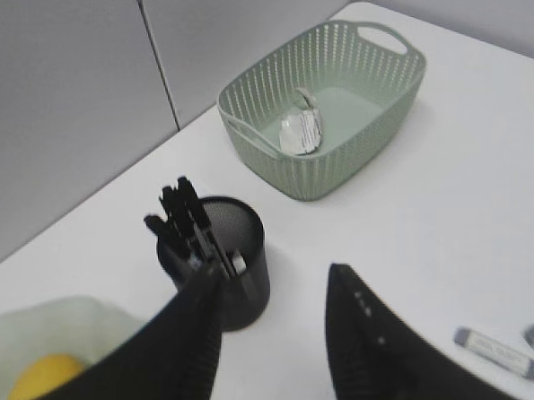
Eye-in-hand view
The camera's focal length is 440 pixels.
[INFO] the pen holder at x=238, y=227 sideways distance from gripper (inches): left by 0.9
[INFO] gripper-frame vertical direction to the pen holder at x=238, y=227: down
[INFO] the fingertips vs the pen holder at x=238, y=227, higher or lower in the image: lower
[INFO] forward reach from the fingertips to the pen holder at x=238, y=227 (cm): 22.2
